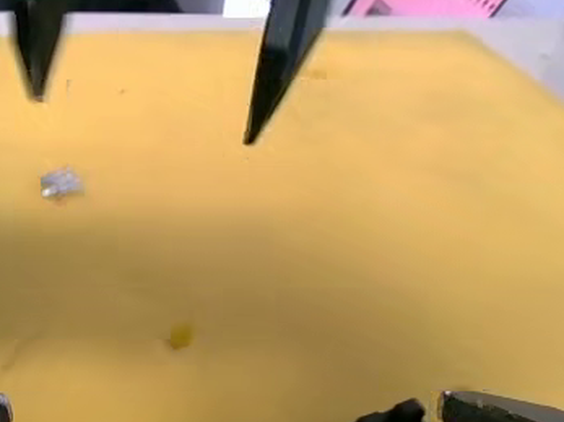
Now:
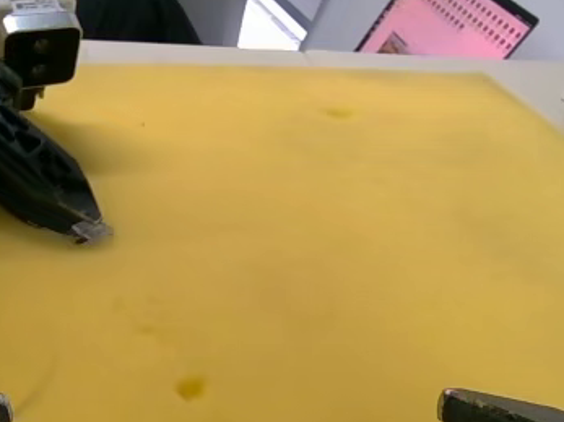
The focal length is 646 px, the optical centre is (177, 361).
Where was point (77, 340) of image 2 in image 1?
[64, 297]
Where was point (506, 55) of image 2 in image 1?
[490, 15]
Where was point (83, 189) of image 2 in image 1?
moved
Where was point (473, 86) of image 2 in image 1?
[454, 44]
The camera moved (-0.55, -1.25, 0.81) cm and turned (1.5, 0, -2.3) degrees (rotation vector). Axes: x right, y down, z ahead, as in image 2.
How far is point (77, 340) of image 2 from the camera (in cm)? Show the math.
Same point in image 1: (64, 297)
Lens distortion: small
Corrected for the turn = (64, 297) rotated by (-1.5, 0, 2.3) degrees = (67, 310)
Shift in y = 310 - 340 = -30 px
Pixels from centre = 310 - 361 = -51 px
Depth = (focal length * move down - pixels from centre * move ahead) / shift = (646 * (-1.25) - (-51) * 0.81) / (-30) = (-807.5 - (-41.31)) / (-30) = -766.19 / (-30) = 25.5 cm
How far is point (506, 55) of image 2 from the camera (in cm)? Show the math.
Same point in image 1: (490, 15)
Lens distortion: small
Corrected for the turn = (490, 15) rotated by (-1.5, 0, 2.3) degrees = (499, 49)
Shift in x = 499 - 506 = -7 px, too small to triangulate
Estimated depth ≈ 89.9 cm
